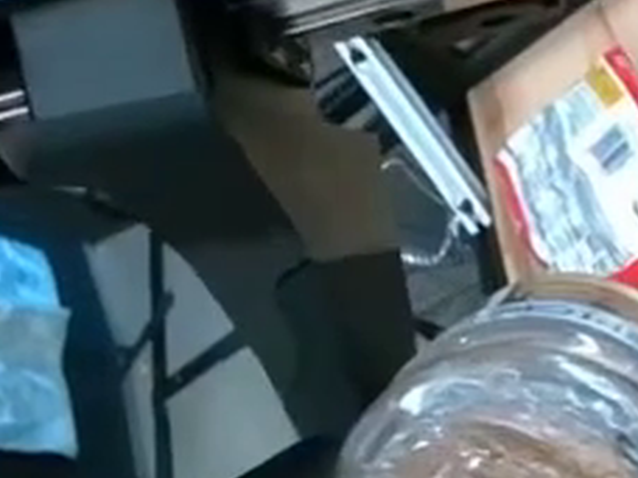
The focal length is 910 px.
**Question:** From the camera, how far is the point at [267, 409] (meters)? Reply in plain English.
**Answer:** The depth is 2.177 metres.

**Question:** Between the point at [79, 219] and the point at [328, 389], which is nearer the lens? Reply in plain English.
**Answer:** The point at [328, 389], by the look of it.

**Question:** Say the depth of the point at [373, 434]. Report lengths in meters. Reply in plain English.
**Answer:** Its depth is about 0.095 metres.

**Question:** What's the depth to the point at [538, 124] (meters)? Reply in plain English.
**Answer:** 0.543 metres, roughly.

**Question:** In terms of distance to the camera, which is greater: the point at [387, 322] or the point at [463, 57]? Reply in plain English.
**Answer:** The point at [463, 57], I'd say.

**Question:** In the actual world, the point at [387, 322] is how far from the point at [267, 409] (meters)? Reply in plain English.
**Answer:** It's about 2.084 metres.

